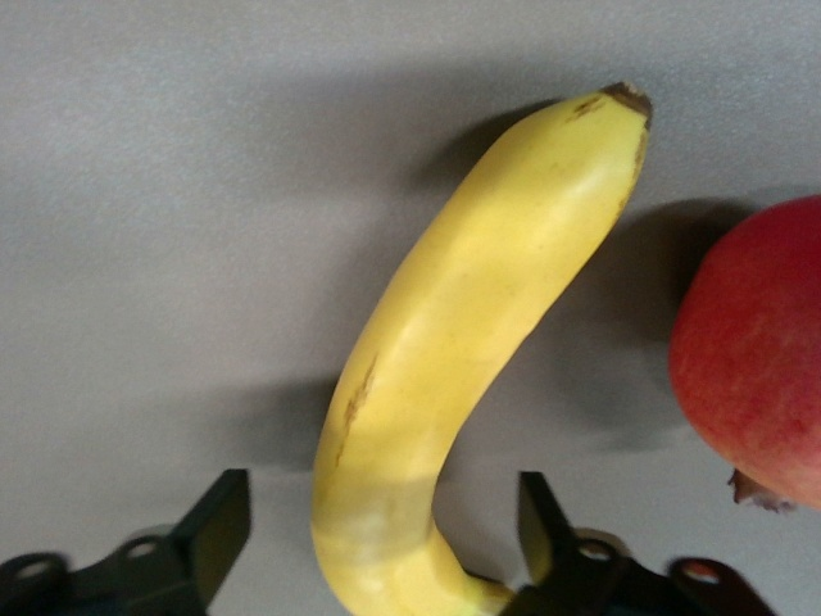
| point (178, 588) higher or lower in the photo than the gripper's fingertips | lower |
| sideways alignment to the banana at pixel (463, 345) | right: 2 centimeters |
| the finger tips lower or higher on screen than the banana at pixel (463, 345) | lower |
